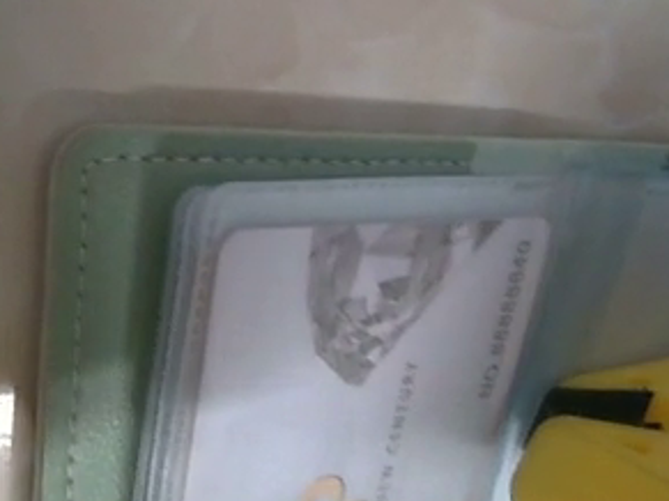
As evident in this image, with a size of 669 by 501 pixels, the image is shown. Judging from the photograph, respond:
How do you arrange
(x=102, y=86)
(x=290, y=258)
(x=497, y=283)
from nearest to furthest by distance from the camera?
(x=102, y=86) < (x=290, y=258) < (x=497, y=283)

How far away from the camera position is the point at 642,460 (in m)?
0.121

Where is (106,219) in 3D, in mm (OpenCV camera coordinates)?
(-26, -4, 102)

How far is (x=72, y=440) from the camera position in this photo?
110 millimetres

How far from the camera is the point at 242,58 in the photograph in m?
0.105

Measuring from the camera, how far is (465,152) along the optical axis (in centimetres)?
13.0

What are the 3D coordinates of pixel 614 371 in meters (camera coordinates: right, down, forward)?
(0.049, 0.021, 0.162)

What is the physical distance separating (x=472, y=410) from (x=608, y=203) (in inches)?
1.57

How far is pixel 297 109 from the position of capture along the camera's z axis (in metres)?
0.112

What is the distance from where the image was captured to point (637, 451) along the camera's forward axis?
126mm

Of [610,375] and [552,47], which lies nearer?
[552,47]

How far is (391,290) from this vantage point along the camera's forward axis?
5.10 inches

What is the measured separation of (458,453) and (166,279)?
0.064 m

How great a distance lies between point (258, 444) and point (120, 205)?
0.138 feet

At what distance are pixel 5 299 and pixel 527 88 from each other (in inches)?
3.07

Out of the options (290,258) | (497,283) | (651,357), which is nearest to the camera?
(290,258)

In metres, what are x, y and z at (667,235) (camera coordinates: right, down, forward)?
(0.057, -0.003, 0.161)

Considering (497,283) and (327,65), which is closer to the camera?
(327,65)

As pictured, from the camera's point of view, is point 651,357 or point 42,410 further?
point 651,357

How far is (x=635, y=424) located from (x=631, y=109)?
0.049 metres

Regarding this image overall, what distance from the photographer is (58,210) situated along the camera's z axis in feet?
0.324

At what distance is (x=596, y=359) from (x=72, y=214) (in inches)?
3.93

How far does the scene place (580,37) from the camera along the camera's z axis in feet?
0.441
